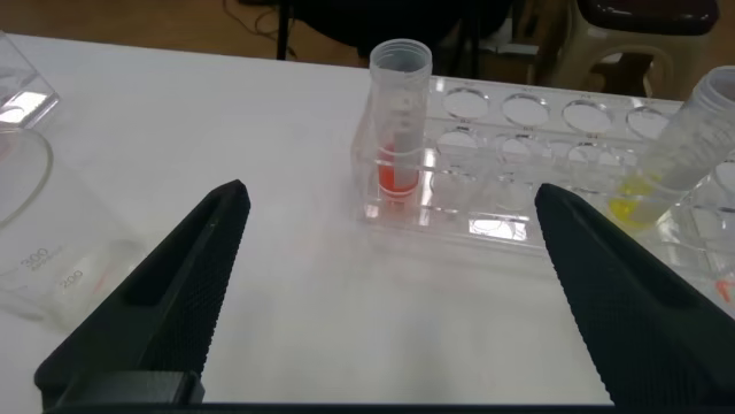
From this vantage point, how far off is the emptied test tube at (x=402, y=55)?
Around 0.182 m
width of the emptied test tube at (x=402, y=55)?
Around 0.029 m
